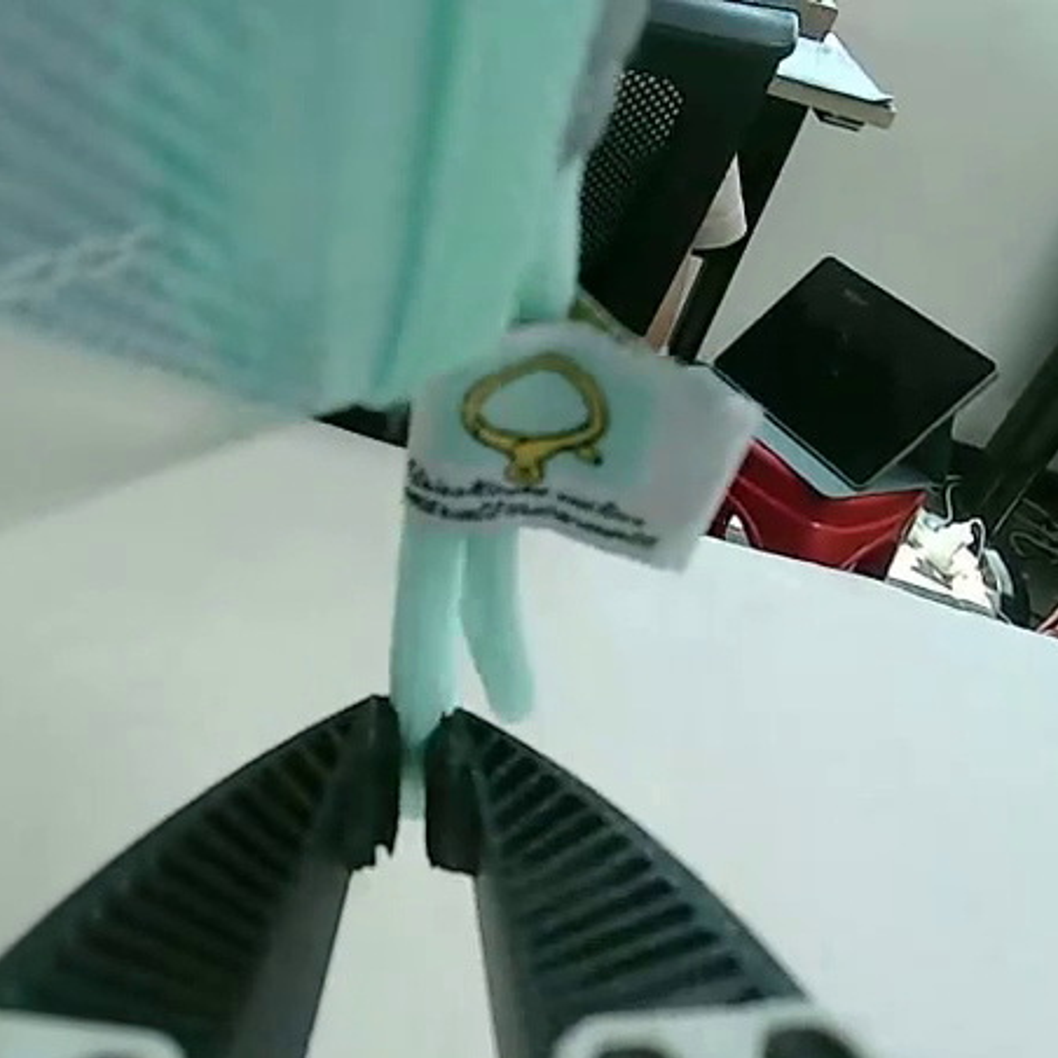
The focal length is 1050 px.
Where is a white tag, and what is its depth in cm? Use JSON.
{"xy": [605, 443], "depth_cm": 12.2}
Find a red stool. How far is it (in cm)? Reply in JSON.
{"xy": [855, 532], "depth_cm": 120.2}
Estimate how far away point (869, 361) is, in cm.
125.3
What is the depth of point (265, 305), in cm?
10.8
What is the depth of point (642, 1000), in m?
0.085
